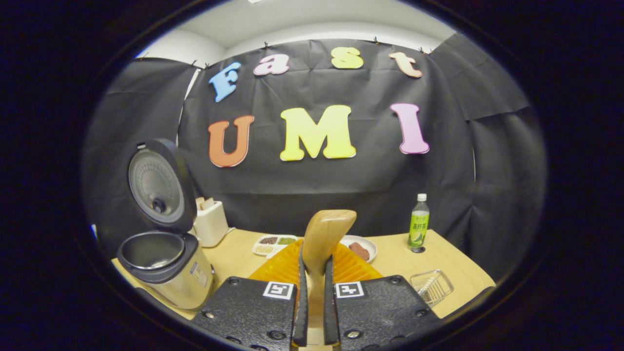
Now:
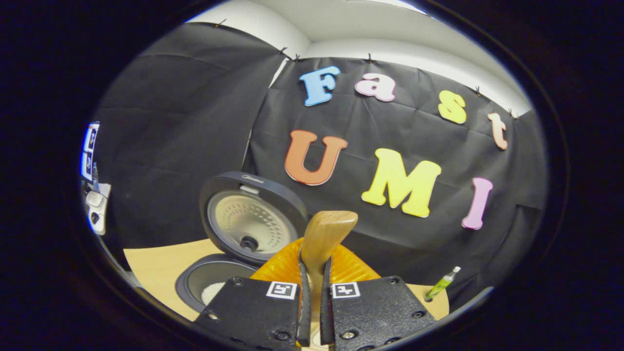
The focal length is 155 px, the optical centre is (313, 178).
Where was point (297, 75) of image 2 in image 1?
[207, 80]
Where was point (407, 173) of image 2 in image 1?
[316, 122]
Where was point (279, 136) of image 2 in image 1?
[200, 135]
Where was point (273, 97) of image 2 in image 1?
[189, 105]
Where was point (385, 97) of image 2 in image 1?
[280, 70]
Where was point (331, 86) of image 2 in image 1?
[234, 78]
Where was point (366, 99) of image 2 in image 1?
[264, 78]
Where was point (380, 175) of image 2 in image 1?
[290, 132]
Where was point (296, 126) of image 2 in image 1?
[211, 121]
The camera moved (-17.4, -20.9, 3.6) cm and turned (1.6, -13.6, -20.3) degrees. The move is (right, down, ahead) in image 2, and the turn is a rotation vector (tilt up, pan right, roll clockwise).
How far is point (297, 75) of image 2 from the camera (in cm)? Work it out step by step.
Match in image 1: (207, 80)
Lens distortion: too large to triangulate
Estimated depth: about 87.6 cm
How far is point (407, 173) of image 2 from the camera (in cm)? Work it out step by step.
Match in image 1: (316, 122)
Lens distortion: too large to triangulate
Estimated depth: about 66.2 cm
